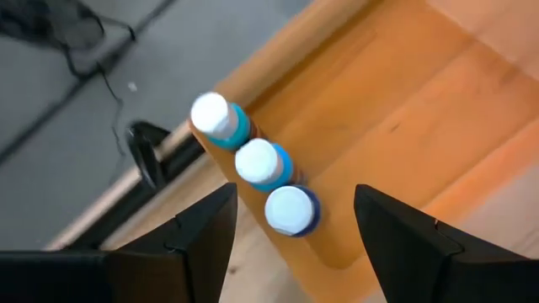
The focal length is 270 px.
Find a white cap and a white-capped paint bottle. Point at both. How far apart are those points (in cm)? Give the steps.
White cap: at (289, 203), depth ≈ 15.1 cm
White-capped paint bottle: at (220, 119), depth ≈ 17.5 cm
Offset across the image ≈ 6.5 cm
Depth offset = 17.5 - 15.1 = 2.4 cm
Total distance = √(offset across the image² + depth offset²) = √(6.5² + 2.4²) = 6.9 cm
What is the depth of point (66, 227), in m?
1.389
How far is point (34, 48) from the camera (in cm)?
173.9
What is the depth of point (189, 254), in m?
0.062
